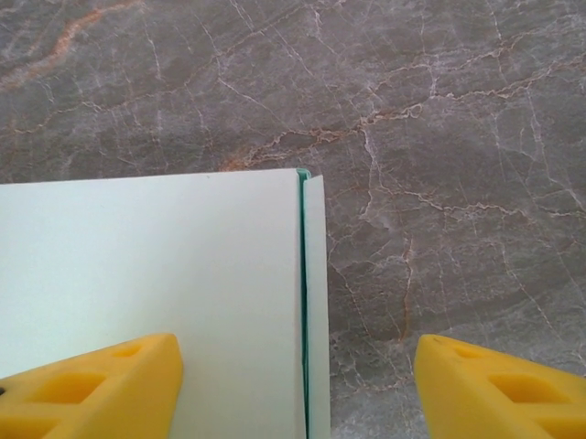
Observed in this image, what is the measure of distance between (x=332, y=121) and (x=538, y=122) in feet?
0.285

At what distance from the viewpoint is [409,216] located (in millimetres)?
151

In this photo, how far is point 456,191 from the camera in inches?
5.90

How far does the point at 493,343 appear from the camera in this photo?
0.461ft

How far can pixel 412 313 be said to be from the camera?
0.145m

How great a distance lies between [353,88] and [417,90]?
28 millimetres

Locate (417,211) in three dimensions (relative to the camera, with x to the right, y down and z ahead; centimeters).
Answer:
(5.1, -0.2, 15.0)

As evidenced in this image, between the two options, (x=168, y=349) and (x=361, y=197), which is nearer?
(x=168, y=349)

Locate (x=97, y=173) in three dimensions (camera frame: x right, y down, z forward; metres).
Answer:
(-0.095, -0.021, 0.169)

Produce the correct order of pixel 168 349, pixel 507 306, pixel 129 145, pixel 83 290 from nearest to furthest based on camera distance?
1. pixel 168 349
2. pixel 83 290
3. pixel 507 306
4. pixel 129 145

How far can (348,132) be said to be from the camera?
15.8 cm

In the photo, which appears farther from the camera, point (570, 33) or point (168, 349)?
point (570, 33)

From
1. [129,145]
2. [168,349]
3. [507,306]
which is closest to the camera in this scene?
[168,349]

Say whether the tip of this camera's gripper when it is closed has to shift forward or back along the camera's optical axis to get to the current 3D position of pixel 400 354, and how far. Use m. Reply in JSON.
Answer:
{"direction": "forward", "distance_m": 0.051}

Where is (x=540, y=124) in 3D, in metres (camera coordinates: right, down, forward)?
(0.103, -0.039, 0.150)

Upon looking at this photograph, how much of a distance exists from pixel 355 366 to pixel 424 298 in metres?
0.039

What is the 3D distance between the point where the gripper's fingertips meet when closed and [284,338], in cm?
0.6

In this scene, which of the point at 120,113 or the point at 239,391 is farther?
the point at 120,113

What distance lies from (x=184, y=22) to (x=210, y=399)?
168mm

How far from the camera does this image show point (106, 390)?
2.52 inches

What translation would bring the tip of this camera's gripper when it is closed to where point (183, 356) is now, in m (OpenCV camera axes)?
(-0.031, 0.003, 0.005)

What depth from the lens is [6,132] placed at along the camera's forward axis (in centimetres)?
17.7

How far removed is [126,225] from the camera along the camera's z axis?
0.372ft

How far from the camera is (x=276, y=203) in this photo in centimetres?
10.9

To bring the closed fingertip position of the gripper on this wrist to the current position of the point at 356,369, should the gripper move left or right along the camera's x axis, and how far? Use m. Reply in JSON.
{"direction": "right", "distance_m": 0.024}

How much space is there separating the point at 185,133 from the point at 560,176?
6.44 inches
